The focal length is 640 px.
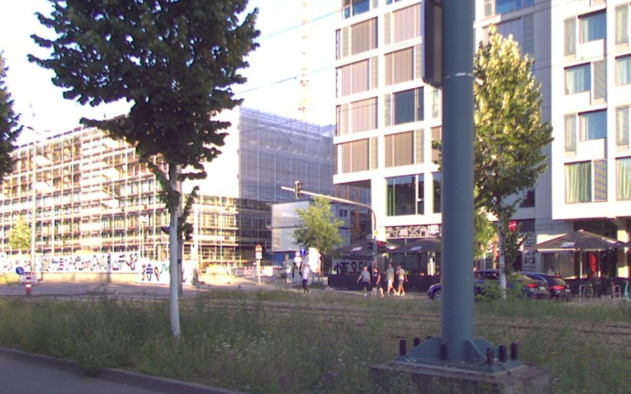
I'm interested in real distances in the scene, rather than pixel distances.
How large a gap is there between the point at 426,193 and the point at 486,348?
40909 mm

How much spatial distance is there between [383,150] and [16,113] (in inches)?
1388

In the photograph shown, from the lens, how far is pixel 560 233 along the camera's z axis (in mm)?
39425

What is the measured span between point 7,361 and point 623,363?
8541 millimetres

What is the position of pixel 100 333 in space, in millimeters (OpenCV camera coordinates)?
(-3284, 2034, 9728)

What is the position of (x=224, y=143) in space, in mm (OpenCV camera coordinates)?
(-1420, -792, 10127)

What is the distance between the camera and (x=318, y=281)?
159 ft

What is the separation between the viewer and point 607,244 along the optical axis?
1320 inches

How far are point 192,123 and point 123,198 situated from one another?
73887mm

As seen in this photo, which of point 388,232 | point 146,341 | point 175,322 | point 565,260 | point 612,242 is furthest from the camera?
point 388,232

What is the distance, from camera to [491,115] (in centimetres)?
1756

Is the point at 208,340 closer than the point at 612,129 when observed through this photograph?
Yes

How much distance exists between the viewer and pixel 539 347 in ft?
20.7

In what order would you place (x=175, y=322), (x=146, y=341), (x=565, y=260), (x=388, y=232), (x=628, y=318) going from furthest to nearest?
(x=388, y=232) > (x=565, y=260) > (x=628, y=318) > (x=175, y=322) > (x=146, y=341)

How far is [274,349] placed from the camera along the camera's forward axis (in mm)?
9177

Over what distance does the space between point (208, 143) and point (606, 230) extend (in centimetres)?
3364

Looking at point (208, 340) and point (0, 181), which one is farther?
point (0, 181)

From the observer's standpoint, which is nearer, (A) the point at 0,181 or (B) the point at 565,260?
(A) the point at 0,181

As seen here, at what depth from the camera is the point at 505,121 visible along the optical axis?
17.7 meters

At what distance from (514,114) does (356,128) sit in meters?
33.9

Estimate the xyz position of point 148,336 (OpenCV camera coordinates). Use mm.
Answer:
(-2355, 1911, 8920)

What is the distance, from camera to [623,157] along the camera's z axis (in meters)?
35.6

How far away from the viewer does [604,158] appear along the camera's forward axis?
3621 centimetres
